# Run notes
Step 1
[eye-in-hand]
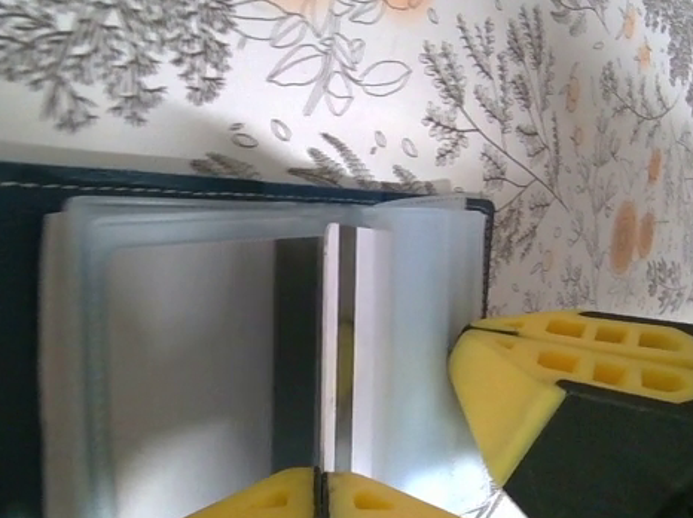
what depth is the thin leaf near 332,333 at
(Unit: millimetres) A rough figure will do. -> ~141 millimeters.
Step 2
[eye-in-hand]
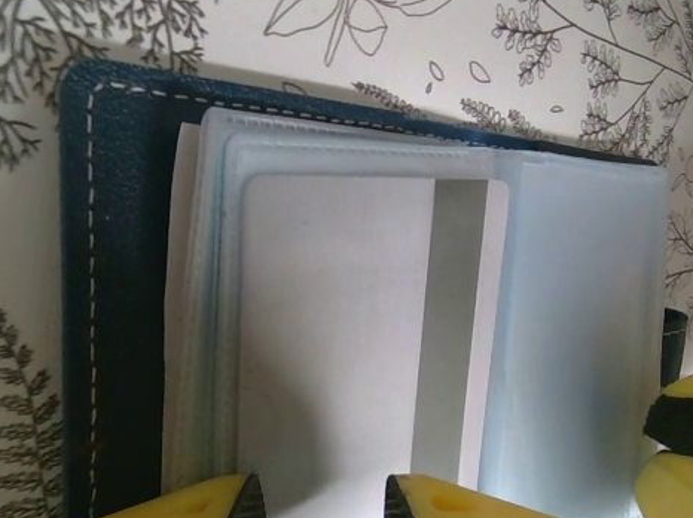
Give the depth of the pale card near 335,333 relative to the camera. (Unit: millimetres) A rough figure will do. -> ~96 millimeters.
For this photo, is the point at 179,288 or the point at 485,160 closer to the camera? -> The point at 179,288.
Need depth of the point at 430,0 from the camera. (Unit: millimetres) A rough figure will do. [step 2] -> ~116 millimeters.
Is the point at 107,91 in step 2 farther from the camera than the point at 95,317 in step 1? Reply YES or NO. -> NO.
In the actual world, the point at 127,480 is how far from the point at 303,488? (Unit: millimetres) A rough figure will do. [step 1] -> ~41 millimeters.
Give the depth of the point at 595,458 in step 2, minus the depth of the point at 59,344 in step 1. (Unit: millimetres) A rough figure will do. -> 63 millimeters.
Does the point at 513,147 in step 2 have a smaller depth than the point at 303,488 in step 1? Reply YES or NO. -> NO.
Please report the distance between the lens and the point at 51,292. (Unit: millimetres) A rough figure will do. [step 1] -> ~91 millimeters.
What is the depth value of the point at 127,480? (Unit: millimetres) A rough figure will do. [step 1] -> ~102 millimeters.
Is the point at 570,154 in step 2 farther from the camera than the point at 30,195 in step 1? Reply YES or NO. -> YES.
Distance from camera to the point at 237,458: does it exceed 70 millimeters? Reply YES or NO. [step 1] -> YES.
